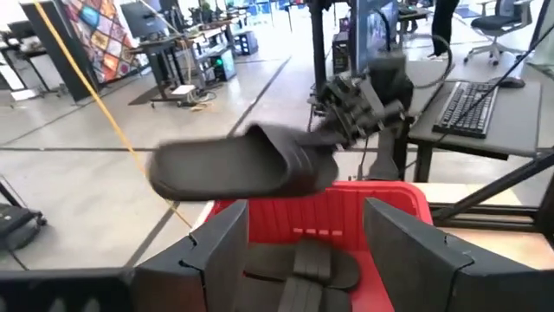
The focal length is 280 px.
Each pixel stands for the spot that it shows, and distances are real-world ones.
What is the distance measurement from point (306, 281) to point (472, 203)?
434 millimetres

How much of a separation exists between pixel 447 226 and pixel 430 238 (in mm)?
756

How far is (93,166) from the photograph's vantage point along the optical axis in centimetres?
312.3

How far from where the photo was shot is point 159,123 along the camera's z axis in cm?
391.3

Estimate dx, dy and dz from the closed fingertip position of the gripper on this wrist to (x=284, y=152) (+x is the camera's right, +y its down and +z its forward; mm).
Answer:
(-3, -27, 275)

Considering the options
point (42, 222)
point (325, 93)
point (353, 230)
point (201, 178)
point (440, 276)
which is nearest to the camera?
point (440, 276)

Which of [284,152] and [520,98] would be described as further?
[520,98]

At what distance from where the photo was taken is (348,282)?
0.59 meters

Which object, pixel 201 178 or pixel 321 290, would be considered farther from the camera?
pixel 321 290

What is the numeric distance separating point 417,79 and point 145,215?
7.168 feet

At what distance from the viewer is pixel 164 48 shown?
13.612ft

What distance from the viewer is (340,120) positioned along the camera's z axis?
0.43 m

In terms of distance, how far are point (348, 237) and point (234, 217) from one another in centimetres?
62.4

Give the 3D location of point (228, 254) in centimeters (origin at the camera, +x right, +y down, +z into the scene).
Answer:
(-1.5, 2.7, 8.0)

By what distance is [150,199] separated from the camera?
8.157ft

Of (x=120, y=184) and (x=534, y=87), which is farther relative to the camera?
(x=120, y=184)

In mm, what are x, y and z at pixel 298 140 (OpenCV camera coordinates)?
(28, -27, 418)

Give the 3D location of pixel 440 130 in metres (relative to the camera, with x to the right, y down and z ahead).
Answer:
(0.563, -0.100, 0.975)

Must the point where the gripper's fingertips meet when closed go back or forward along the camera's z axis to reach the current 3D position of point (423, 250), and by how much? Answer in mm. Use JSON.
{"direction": "back", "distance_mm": 40}

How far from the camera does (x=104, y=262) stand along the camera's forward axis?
6.387 feet

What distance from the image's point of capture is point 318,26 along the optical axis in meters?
1.12

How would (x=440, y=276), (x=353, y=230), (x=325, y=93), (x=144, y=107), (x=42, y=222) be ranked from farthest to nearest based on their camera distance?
(x=144, y=107) → (x=42, y=222) → (x=353, y=230) → (x=325, y=93) → (x=440, y=276)

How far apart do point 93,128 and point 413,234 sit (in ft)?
15.99

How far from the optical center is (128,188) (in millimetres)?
2671

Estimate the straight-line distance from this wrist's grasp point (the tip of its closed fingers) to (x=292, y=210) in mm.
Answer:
547

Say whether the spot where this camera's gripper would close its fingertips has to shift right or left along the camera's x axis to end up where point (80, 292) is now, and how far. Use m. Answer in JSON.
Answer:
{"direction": "left", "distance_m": 0.036}

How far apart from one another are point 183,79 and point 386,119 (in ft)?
16.00
